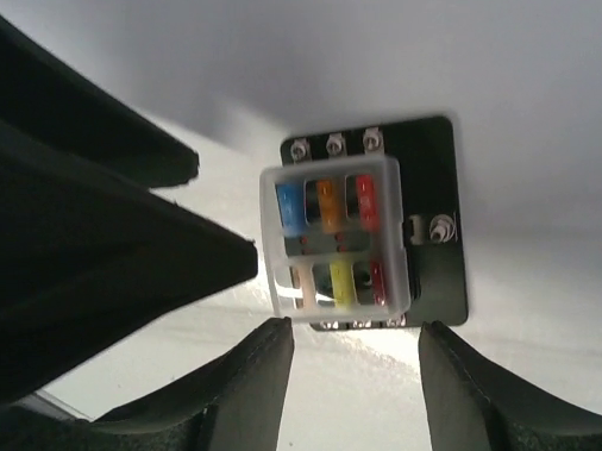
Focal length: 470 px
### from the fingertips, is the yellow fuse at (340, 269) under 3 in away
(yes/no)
Yes

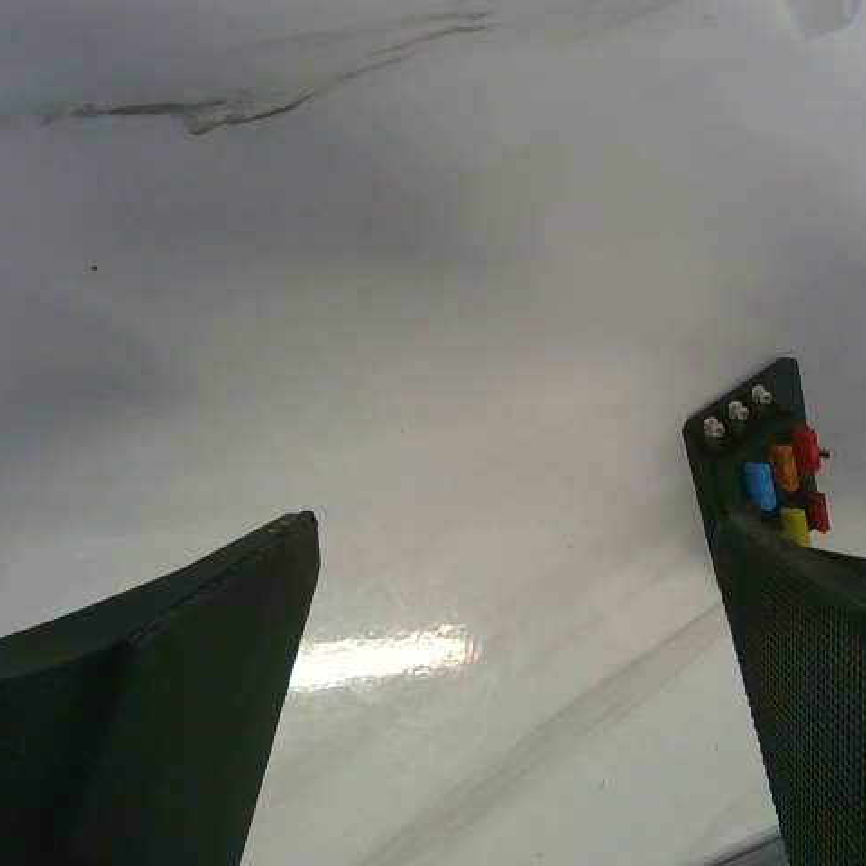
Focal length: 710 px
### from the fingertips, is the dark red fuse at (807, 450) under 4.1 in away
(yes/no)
No

